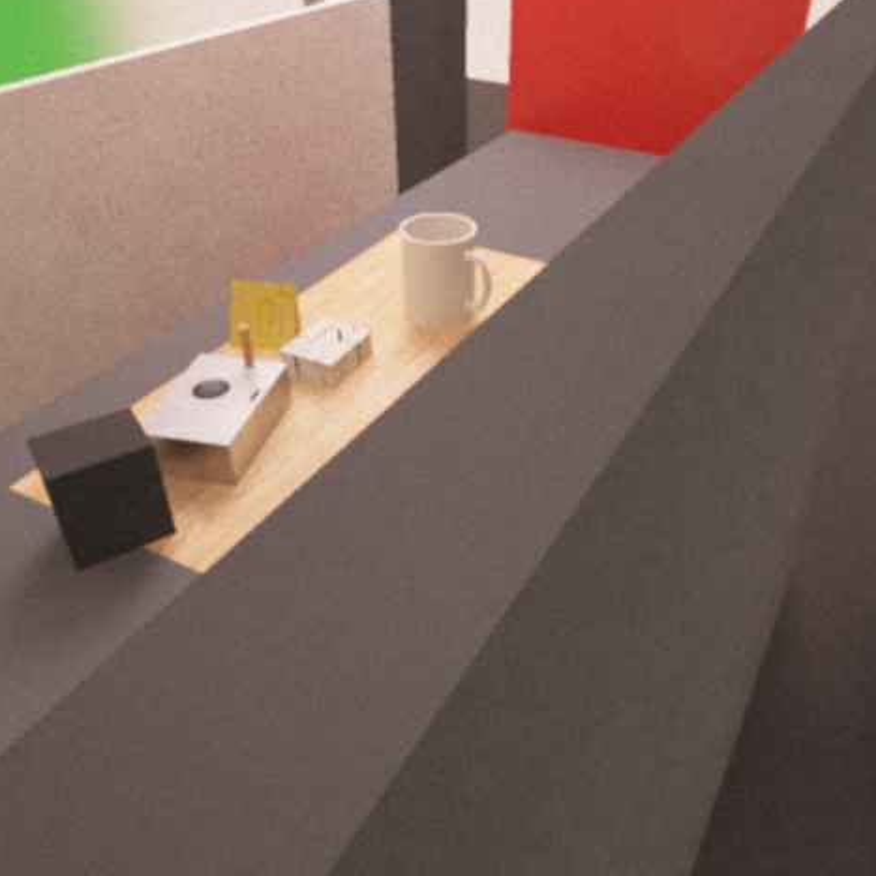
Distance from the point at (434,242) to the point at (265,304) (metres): 0.21 m
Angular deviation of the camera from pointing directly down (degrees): 53 deg
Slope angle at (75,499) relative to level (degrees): 90 deg
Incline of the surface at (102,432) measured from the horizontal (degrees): 0 deg
